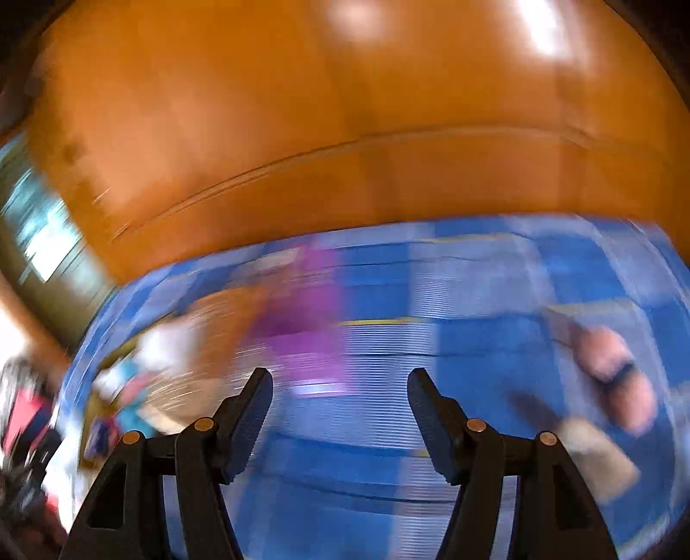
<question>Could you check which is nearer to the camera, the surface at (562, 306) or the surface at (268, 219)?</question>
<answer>surface at (562, 306)</answer>
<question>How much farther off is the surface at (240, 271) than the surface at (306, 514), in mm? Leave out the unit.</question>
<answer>323</answer>
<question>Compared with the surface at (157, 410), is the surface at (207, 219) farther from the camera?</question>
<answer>Yes.</answer>
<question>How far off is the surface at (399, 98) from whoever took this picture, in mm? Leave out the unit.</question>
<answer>313</answer>
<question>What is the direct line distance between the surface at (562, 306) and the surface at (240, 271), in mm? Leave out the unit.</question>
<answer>557</answer>
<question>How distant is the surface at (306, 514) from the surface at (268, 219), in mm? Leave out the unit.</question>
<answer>529</answer>
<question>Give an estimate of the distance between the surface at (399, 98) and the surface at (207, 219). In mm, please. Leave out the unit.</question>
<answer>494</answer>
